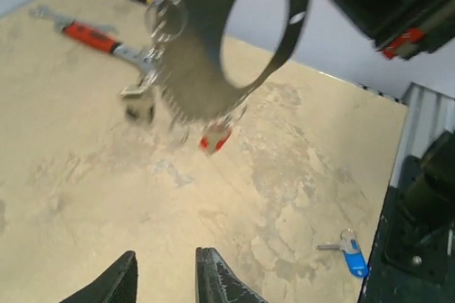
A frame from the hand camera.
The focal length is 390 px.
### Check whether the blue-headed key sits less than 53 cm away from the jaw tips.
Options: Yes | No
Yes

